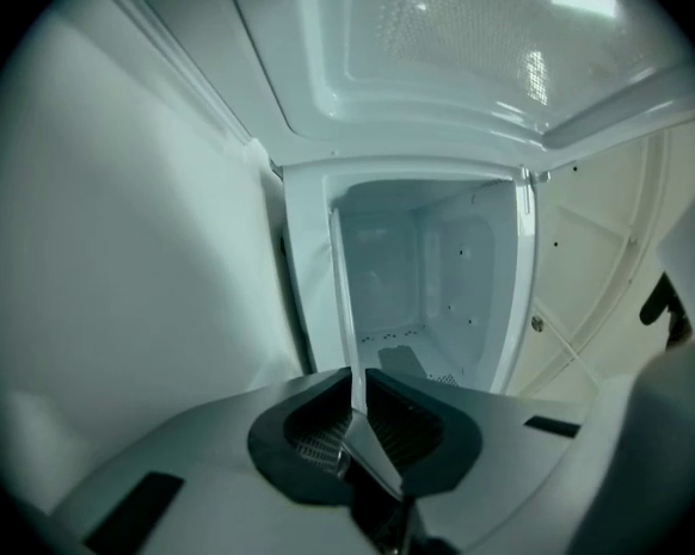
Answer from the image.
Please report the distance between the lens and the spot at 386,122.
2.8 inches
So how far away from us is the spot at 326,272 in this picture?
5.0 inches
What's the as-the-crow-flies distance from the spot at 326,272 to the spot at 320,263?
0.3 inches
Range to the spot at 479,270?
8.3 inches
